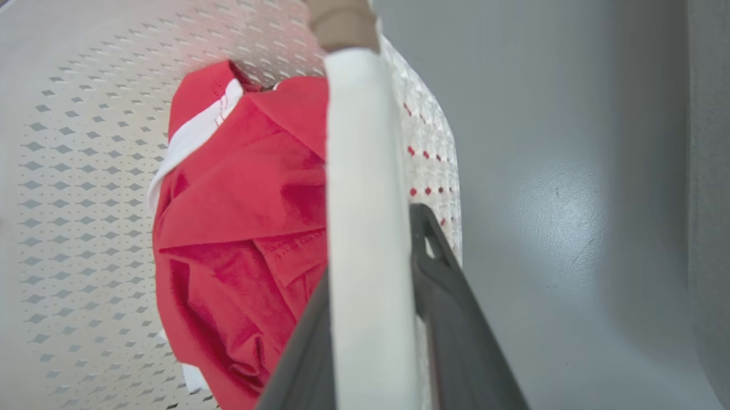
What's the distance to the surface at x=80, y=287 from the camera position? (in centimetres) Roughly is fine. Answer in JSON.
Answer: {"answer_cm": 25}
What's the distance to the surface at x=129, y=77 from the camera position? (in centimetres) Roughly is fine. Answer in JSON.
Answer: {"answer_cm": 21}
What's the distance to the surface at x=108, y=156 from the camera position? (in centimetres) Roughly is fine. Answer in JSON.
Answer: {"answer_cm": 24}
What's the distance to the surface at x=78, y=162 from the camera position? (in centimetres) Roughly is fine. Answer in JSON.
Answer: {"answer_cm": 24}
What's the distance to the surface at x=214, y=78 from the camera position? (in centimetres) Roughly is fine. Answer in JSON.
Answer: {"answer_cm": 20}
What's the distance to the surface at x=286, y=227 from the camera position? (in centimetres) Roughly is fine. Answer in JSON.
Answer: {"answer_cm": 16}
